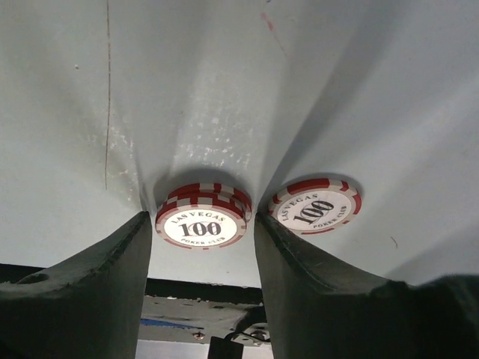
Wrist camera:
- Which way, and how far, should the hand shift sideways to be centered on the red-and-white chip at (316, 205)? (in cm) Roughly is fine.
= 5 right
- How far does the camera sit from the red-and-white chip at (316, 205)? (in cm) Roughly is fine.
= 14
